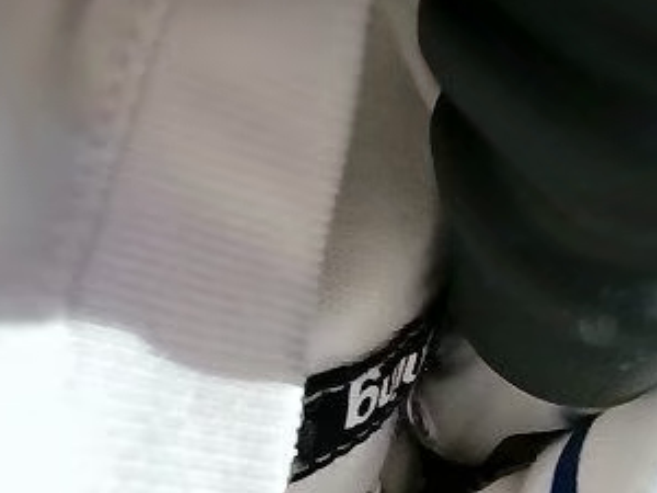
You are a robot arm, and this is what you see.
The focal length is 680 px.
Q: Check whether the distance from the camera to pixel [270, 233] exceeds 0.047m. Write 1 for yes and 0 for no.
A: 1
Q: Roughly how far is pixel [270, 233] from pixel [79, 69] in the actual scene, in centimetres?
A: 2.3cm
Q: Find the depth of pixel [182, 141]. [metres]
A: 0.068m
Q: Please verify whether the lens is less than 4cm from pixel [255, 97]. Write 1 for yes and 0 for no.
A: 0
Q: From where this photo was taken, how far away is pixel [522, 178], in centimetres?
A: 6.6cm
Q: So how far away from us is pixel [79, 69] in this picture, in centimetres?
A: 6.9cm
